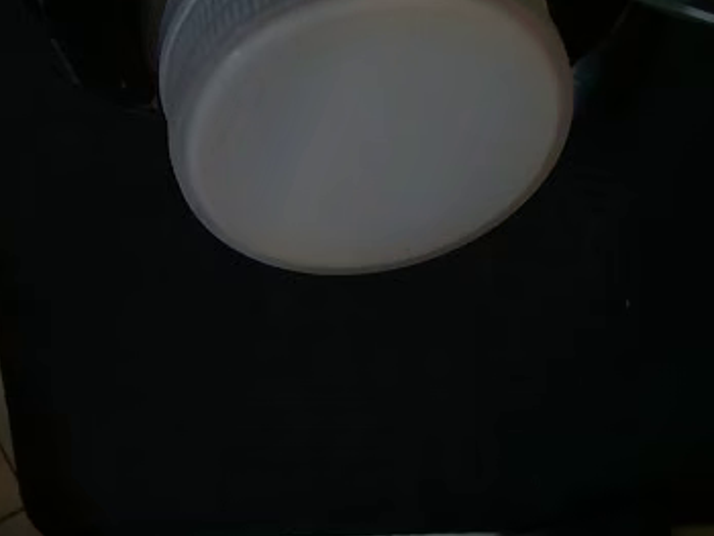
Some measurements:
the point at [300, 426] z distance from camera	0.725 metres
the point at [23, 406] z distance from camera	0.782 metres
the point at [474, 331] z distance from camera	0.686 metres
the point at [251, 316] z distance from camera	0.720 metres
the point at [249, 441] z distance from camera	0.737 metres
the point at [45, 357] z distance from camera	0.769 metres
